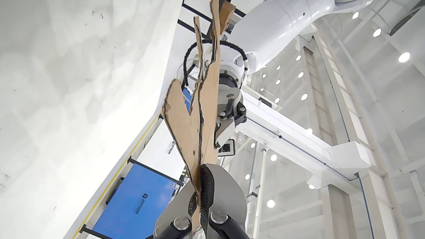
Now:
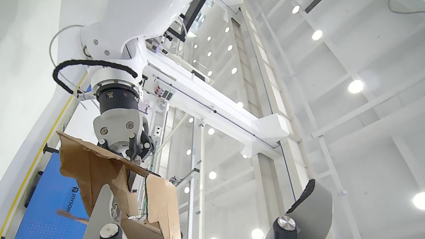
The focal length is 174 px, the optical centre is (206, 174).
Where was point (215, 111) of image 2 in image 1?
[280, 136]
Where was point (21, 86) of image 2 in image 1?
[141, 102]
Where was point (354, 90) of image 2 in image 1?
out of view
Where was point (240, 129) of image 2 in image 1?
[307, 156]
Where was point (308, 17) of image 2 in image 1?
[392, 40]
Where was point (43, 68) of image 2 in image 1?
[156, 92]
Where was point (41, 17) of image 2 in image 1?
[161, 53]
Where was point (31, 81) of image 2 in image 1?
[147, 100]
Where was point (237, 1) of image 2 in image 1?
[311, 30]
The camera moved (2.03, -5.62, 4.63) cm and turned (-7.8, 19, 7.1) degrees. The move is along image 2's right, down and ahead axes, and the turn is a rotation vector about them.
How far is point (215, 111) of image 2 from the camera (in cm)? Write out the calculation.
In image 1: (280, 136)
Lens distortion: small
With the camera's turn undone = (280, 136) rotated by (7.8, -19, -7.1) degrees = (214, 109)
Parallax in y = 109 - 111 = -2 px, too small to triangulate
Depth ≈ 360.6 cm
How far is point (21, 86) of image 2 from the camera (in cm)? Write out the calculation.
In image 1: (141, 102)
Lens distortion: too large to triangulate
Depth ≈ 36.8 cm
